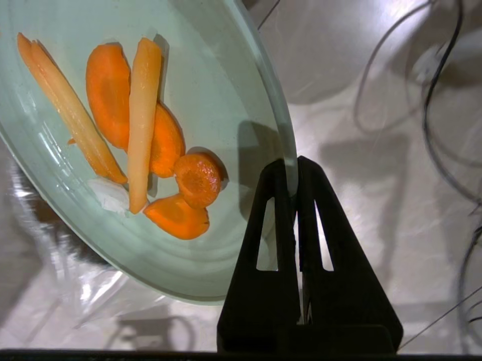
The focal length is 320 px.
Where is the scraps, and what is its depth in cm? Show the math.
Pixel: (143, 146)
Edges: (129, 124), (153, 127)
Span in the image = sqrt((153 - 129)^2 + (127 - 124)^2) = 24 px
Real span: about 1.1 cm
Distance = focal length * real span / span in the image = 320 * 1.1 / 24 = 14.7 cm
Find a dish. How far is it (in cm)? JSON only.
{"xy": [204, 80], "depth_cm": 13.6}
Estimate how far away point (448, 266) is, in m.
0.607
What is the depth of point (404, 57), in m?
0.536
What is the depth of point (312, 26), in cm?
54.7
